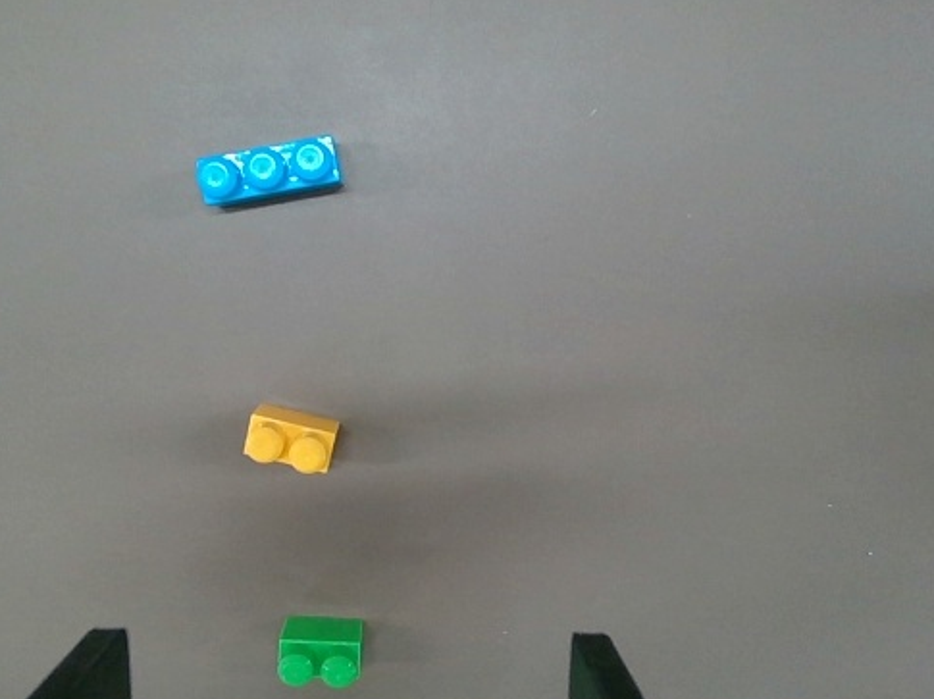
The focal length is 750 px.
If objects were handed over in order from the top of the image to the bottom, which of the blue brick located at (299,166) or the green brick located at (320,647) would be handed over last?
the green brick
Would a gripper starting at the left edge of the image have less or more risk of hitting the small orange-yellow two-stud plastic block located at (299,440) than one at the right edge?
more
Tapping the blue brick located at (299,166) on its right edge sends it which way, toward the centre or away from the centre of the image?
away from the centre
